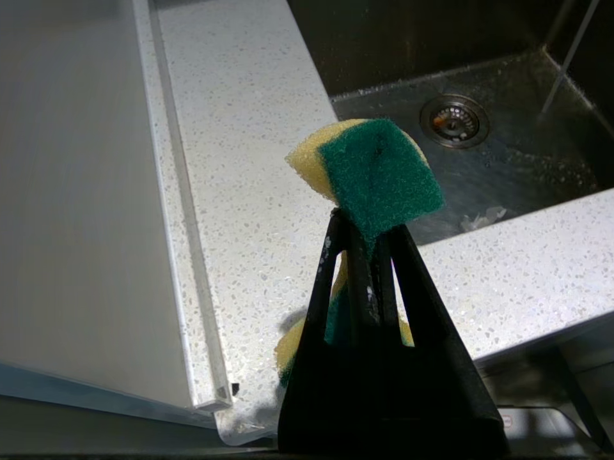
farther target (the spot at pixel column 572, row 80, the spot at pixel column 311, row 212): The spot at pixel column 572, row 80.
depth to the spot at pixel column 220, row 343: 0.300m.
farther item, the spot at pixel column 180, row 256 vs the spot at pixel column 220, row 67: The spot at pixel column 220, row 67.
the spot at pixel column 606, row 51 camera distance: 0.624m.
